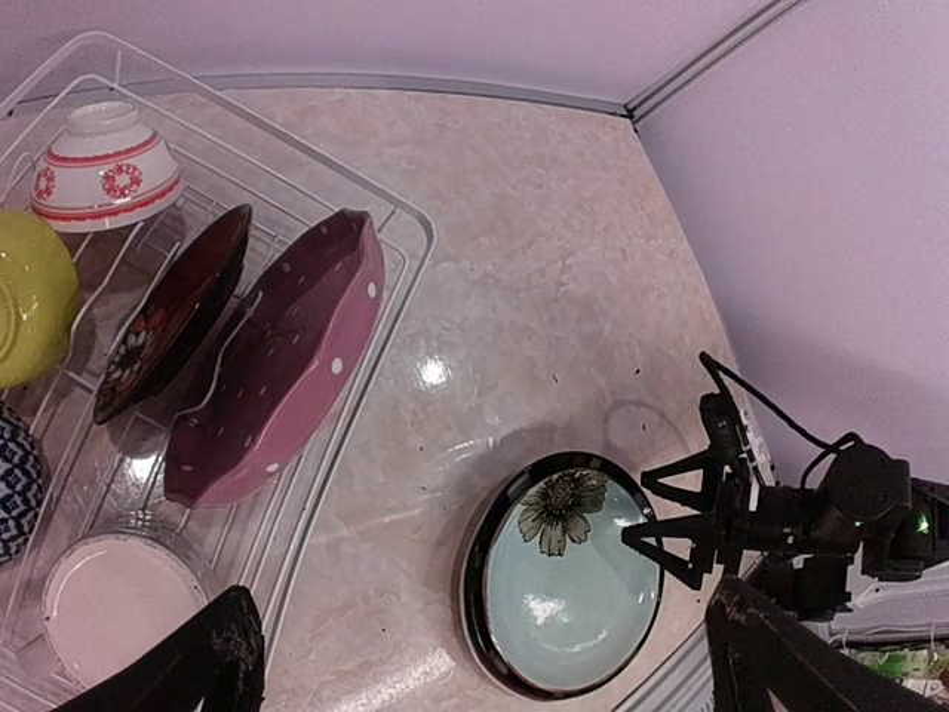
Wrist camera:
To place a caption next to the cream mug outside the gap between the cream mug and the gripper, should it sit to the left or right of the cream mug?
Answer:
left
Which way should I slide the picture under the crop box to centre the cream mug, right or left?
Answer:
right
